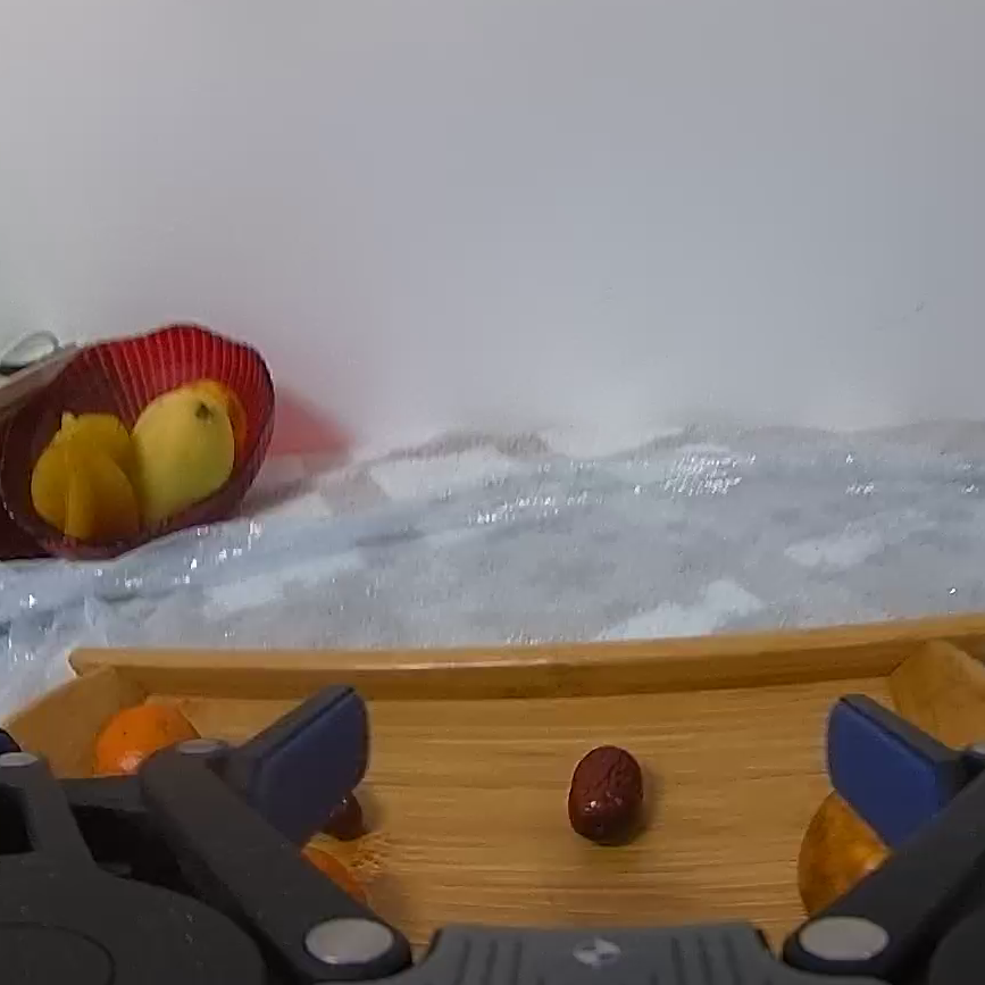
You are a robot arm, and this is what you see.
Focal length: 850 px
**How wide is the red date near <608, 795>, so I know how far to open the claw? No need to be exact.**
2 cm

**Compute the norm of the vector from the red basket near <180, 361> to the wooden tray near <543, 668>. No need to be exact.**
45 cm

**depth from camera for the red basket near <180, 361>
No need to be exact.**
58 cm

